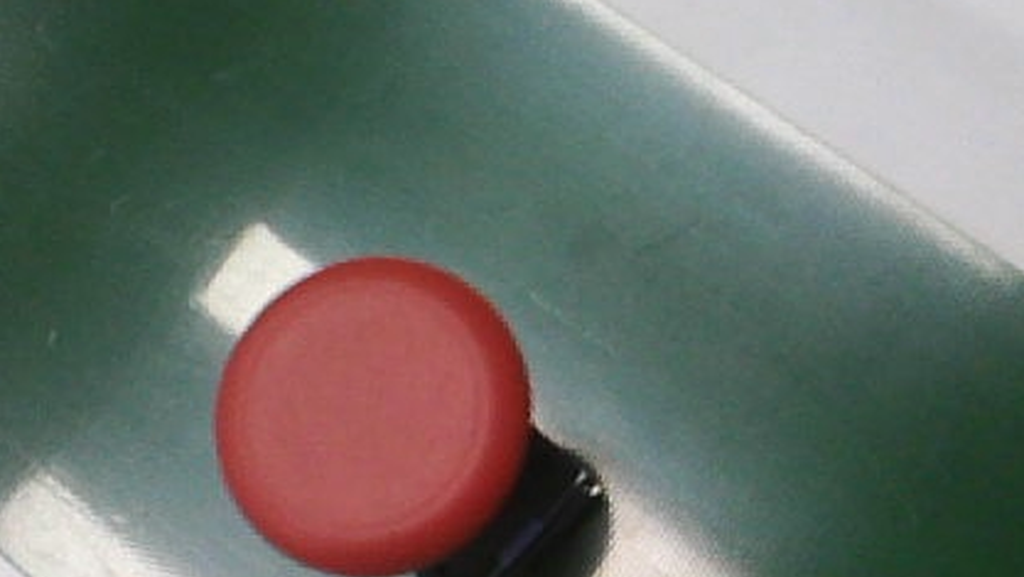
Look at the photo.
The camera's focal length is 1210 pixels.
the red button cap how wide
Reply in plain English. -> Best guess: 3.3 centimetres.
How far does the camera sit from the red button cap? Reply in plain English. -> Around 12.1 centimetres.
